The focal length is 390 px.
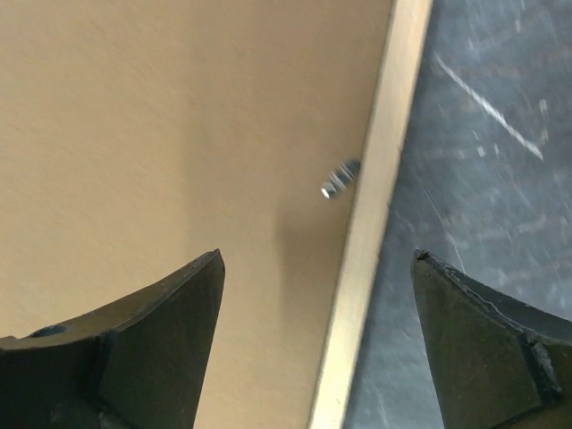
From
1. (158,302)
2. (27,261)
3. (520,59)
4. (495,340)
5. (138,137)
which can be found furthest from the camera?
(27,261)

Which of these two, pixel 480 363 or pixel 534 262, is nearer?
pixel 480 363

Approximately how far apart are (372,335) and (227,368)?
0.267ft

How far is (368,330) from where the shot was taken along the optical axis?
19.5 cm

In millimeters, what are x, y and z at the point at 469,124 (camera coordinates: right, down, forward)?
(89, -43, 179)

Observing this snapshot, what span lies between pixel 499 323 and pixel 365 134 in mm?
130

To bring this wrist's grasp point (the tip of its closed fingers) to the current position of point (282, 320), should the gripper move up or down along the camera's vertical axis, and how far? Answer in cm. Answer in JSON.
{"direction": "down", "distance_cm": 3.9}

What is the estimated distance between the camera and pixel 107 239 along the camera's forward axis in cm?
22.4

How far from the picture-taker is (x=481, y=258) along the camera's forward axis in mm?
181

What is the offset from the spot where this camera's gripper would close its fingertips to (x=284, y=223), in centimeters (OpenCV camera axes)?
(-1.2, -1.2, 5.2)

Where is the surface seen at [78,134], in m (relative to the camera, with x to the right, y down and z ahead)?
(-0.114, -0.044, 0.223)

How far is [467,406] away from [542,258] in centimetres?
11.9

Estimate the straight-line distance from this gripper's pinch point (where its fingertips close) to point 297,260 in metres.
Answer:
0.05

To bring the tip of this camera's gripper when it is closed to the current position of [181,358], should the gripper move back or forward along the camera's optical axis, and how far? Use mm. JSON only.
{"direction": "back", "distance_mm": 42}

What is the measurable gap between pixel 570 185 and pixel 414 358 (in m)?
0.11

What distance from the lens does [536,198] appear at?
6.85 inches

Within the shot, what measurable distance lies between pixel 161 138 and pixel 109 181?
39 millimetres

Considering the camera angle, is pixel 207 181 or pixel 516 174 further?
pixel 207 181

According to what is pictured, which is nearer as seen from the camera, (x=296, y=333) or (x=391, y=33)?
(x=391, y=33)

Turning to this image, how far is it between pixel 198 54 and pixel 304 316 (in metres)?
0.15

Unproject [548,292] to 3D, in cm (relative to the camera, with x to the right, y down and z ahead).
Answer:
(12.7, 3.8, 17.5)

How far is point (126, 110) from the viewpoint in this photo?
8.50 inches

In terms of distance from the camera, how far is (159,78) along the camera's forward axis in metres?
0.21

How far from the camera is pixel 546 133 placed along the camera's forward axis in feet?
0.56

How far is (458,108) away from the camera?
0.18m

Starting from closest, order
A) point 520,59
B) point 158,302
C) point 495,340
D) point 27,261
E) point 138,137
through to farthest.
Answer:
point 495,340 < point 158,302 < point 520,59 < point 138,137 < point 27,261

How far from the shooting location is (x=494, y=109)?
6.92 inches
